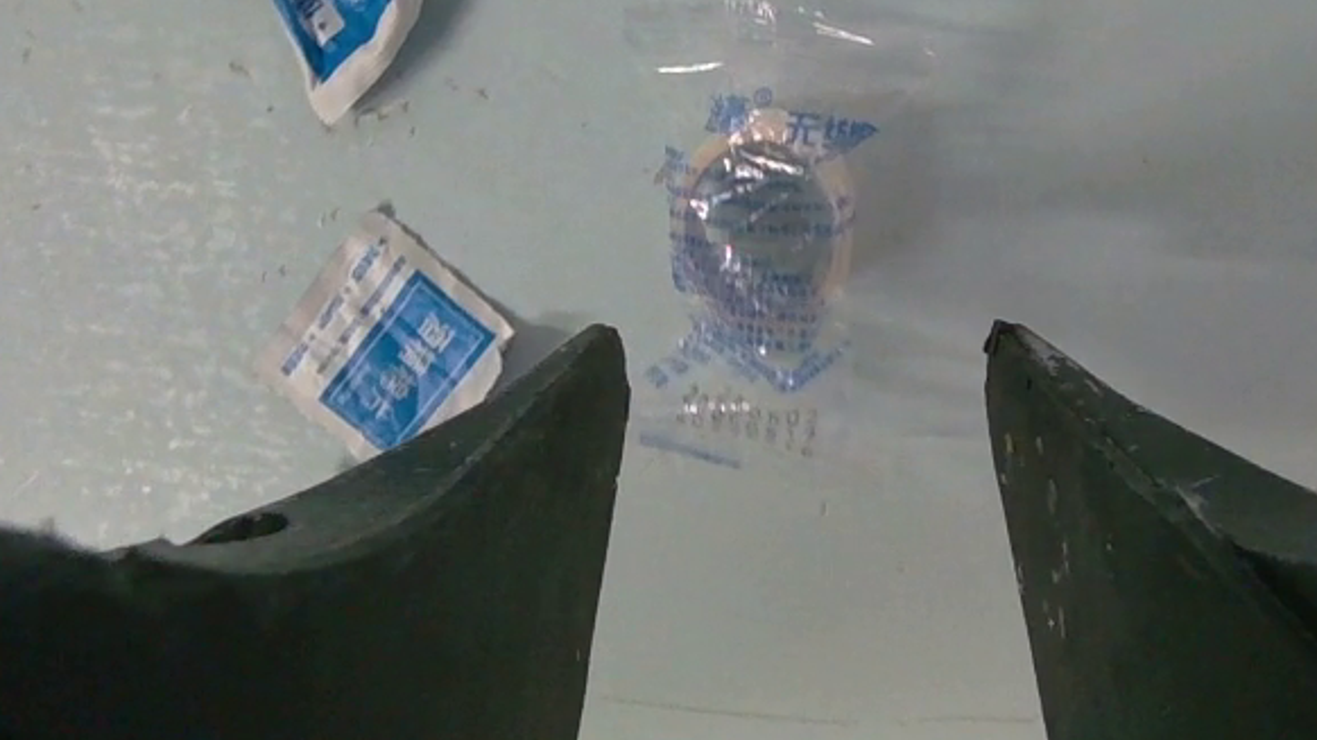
Input: After rotating this photo by 180 degrees, is the packet at pixel (381, 356) to the right or left of the tape roll?
Output: right
Input: If the tape roll slid into the packet at pixel (381, 356), which way would the packet at pixel (381, 356) get knocked from the camera's view, left or right?
Output: left
Input: Taking image rows numbered from the bottom, is the row of the tape roll minus the row of the packet at pixel (381, 356) positive or negative?
Output: positive
